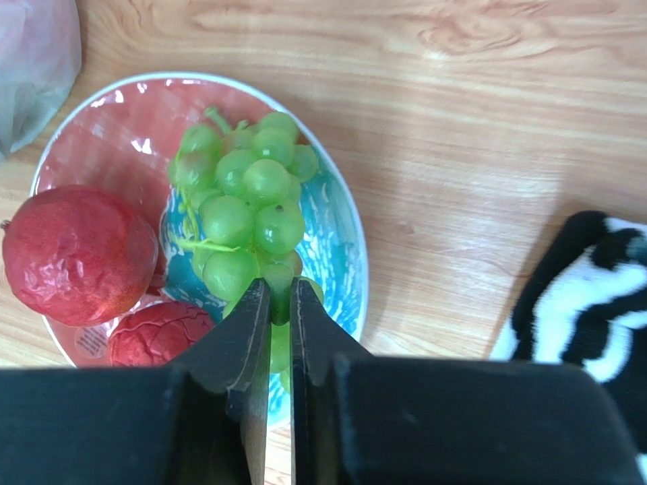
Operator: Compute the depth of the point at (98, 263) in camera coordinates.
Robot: The point at (98, 263) sits about 20.4 cm away.
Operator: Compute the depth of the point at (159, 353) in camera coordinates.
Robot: The point at (159, 353) sits about 21.4 cm away.
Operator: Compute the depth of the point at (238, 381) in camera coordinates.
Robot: The point at (238, 381) sits about 6.7 cm away.
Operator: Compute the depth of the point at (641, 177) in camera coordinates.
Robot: The point at (641, 177) sits about 21.8 cm away.
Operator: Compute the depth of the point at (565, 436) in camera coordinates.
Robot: The point at (565, 436) sits about 3.3 cm away.
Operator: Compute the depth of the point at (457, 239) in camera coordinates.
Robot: The point at (457, 239) sits about 23.8 cm away.
